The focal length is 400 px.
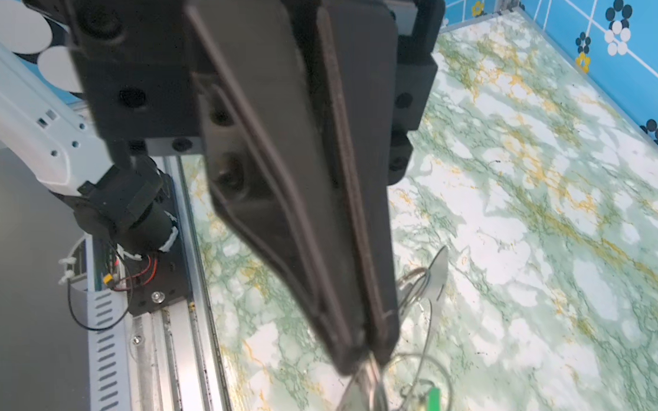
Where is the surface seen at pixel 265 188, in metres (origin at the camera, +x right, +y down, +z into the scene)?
(-0.014, -0.004, 0.106)

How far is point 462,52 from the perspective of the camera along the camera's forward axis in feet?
2.434

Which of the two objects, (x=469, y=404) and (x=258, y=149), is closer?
(x=258, y=149)

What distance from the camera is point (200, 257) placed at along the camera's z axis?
585 millimetres

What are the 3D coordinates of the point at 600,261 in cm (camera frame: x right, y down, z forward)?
(36.8, 7.2, 47.3)

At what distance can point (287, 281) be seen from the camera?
0.107m

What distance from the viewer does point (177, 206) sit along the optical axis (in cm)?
63.6

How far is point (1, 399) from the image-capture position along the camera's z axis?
526mm

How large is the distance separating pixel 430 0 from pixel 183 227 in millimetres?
537

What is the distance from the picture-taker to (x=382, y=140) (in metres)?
0.106

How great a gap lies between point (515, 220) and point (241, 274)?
38.4cm

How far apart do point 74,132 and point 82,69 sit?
0.369m

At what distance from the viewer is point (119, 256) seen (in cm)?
58.6

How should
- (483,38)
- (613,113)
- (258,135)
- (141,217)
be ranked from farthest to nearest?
(483,38)
(613,113)
(141,217)
(258,135)

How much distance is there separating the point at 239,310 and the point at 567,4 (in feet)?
2.519

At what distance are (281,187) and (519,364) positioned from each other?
0.445 meters

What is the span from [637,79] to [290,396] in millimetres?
713

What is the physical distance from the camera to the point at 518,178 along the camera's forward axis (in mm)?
566

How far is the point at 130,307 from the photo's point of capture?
552 millimetres

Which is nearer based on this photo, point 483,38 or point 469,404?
point 469,404

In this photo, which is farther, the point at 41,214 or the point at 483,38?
the point at 483,38

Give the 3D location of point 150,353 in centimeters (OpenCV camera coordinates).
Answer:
(-20.0, 16.4, 52.0)

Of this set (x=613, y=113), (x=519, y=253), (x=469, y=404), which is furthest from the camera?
(x=613, y=113)
